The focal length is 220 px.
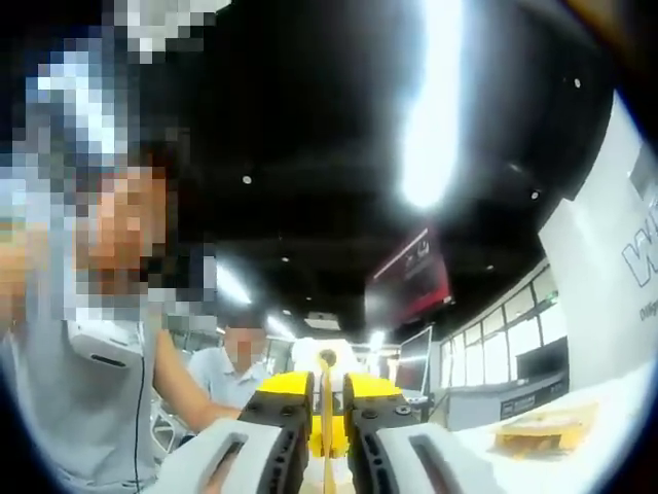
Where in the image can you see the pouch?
(326, 396)

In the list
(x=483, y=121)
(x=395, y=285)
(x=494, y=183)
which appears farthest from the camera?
(x=494, y=183)

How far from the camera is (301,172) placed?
214.5cm

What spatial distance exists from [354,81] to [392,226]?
1815mm

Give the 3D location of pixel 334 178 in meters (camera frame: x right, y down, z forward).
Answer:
(0.017, -0.957, 2.190)

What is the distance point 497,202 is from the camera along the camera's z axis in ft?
6.969

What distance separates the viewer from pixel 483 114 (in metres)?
1.283

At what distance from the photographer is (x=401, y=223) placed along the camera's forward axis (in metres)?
2.631

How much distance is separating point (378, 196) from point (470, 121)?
1.342m

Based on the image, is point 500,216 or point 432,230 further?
point 500,216

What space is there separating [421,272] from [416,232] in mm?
193

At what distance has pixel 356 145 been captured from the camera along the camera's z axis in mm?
1850

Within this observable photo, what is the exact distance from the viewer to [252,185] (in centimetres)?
228.7

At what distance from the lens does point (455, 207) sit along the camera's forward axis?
2.338 m

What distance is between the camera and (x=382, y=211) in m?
2.506

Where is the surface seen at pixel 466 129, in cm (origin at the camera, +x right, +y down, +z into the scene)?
(128.3, -134.2, 148.4)

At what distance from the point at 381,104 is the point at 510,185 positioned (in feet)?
6.052
